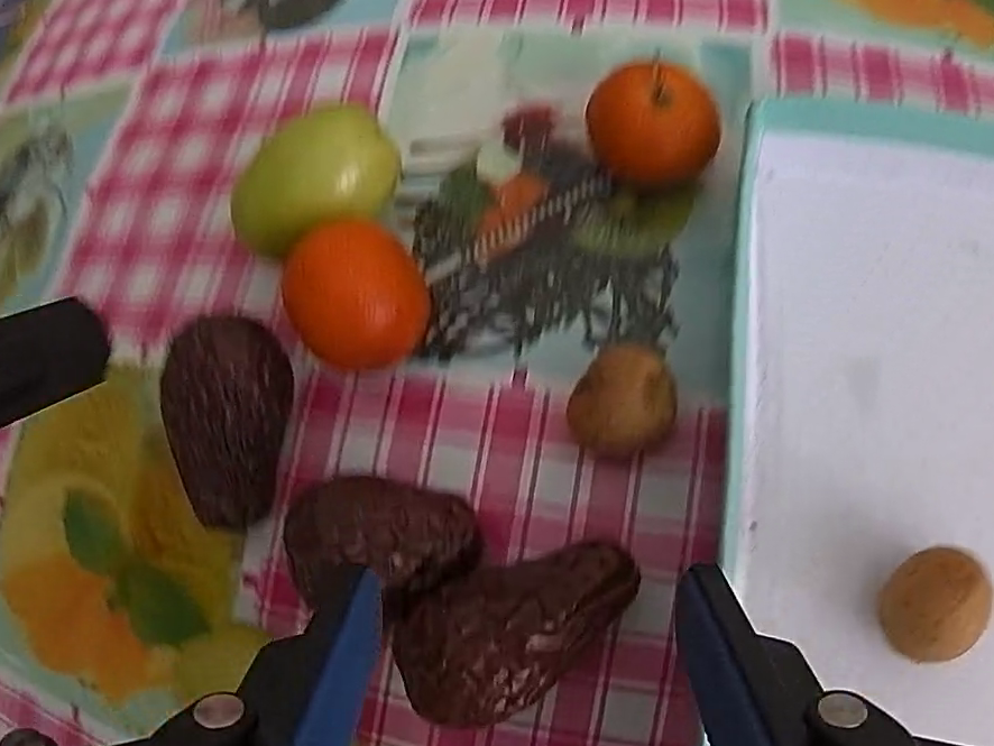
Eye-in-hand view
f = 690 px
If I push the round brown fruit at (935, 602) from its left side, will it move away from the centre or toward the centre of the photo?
away from the centre
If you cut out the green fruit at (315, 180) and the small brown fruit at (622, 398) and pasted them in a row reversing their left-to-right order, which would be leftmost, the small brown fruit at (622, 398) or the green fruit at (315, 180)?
the small brown fruit
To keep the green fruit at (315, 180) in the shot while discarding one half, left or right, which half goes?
right
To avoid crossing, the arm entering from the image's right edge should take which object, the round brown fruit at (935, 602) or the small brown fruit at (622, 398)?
the round brown fruit
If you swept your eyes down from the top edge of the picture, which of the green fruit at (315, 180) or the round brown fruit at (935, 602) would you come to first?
the green fruit
